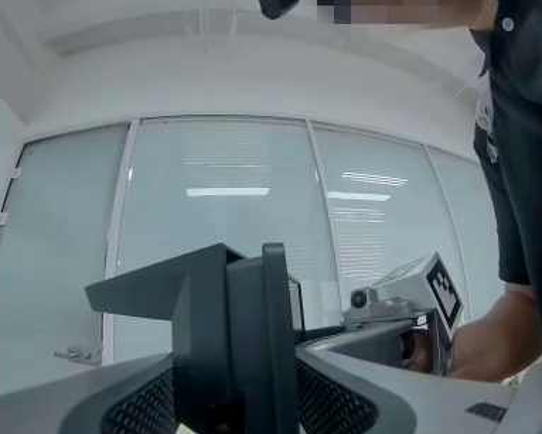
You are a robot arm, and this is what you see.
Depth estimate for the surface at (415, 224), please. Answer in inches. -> 50.5 inches.
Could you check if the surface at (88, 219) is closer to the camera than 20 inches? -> No.
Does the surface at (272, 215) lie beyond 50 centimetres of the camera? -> Yes.
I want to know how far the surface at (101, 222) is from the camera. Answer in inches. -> 34.6 inches.
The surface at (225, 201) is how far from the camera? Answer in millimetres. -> 1069 millimetres.
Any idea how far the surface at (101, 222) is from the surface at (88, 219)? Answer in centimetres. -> 8.6 centimetres.
